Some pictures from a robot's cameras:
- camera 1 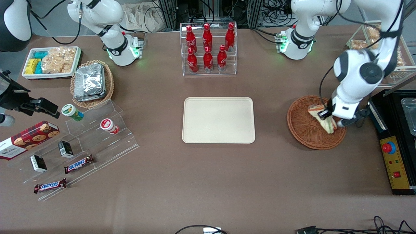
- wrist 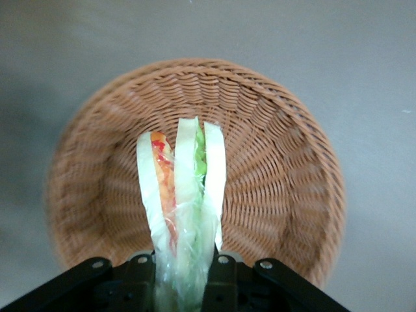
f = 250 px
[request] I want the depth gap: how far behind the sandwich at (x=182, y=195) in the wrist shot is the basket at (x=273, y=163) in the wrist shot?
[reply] The basket at (x=273, y=163) in the wrist shot sits 0.142 m further back.
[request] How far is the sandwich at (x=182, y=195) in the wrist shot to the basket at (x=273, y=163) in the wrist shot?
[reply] Around 0.165 m, point to point.
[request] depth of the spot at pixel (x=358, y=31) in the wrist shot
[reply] Roughly 0.270 m from the viewpoint.
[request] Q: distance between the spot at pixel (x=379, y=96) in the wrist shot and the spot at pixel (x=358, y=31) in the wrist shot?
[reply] About 0.074 m apart.
